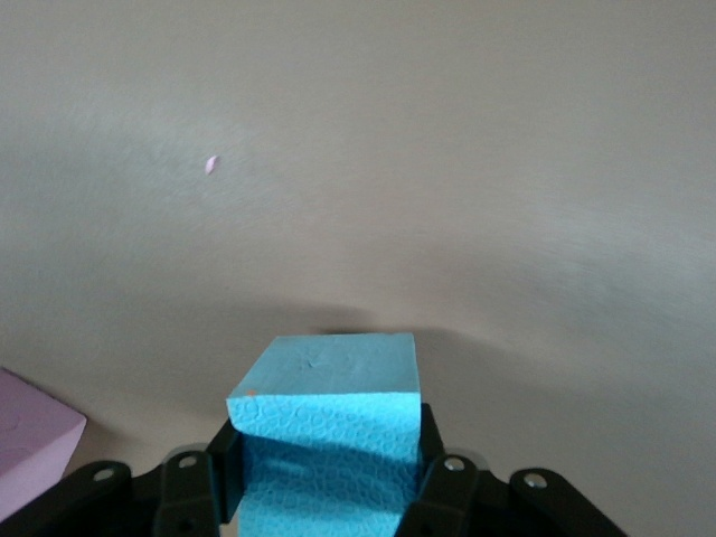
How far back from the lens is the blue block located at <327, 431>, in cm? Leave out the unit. 12.8
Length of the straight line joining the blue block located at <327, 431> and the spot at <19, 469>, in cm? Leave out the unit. 16.5
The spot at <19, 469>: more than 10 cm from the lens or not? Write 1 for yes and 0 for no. 1
